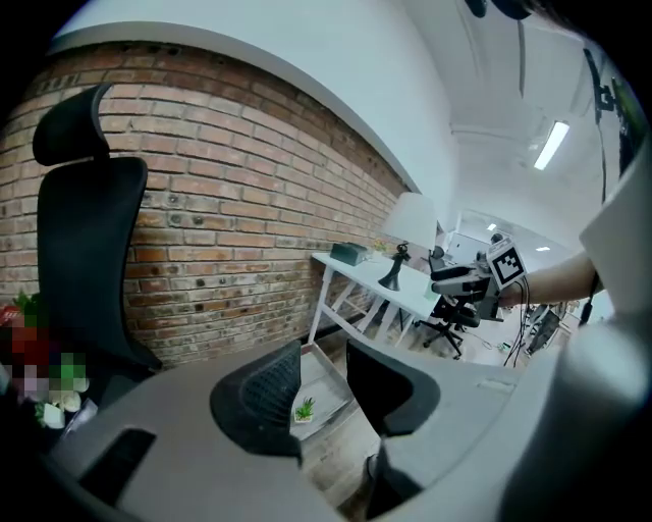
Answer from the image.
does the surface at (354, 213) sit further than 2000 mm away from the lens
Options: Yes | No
No
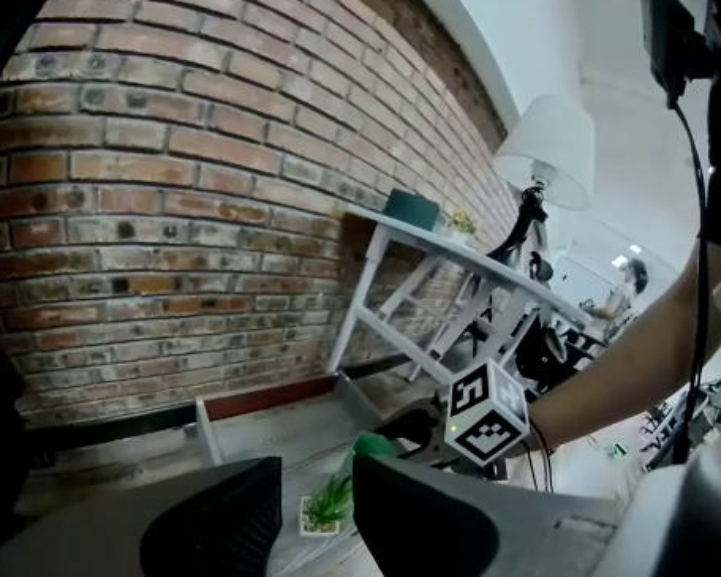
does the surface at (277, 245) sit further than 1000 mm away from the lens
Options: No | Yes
No
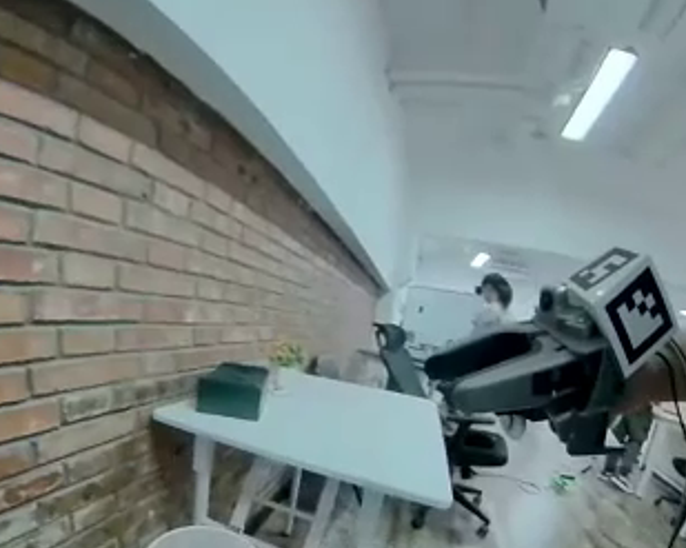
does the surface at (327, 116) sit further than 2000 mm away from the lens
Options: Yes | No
No
